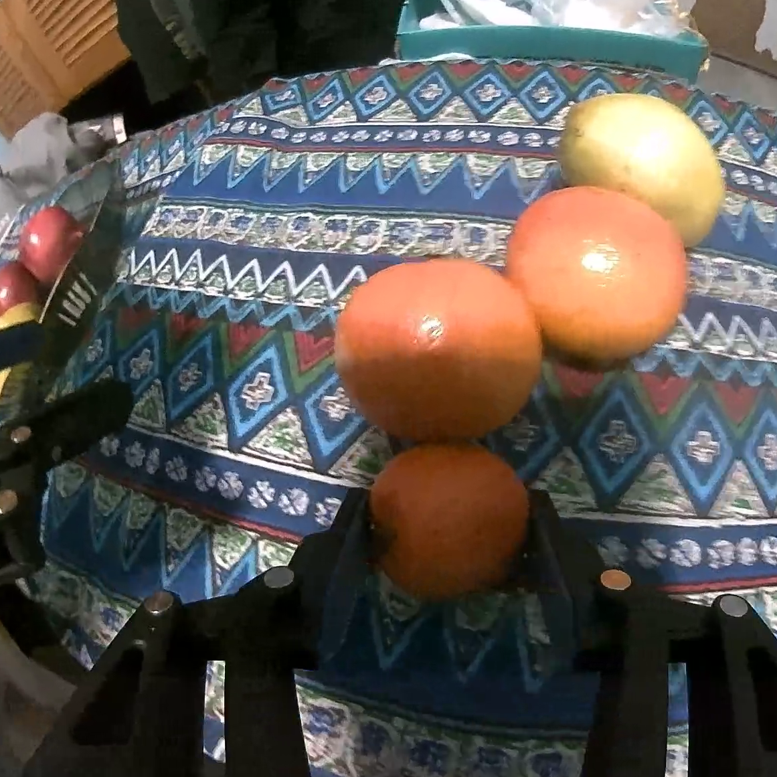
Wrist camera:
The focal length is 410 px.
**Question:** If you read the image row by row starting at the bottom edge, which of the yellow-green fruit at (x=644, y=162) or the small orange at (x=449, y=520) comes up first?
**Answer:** the small orange

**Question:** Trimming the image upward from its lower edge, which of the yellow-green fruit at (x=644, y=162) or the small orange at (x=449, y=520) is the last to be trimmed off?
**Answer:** the yellow-green fruit

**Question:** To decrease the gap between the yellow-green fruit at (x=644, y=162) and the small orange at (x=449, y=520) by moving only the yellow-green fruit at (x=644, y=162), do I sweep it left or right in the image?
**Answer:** left

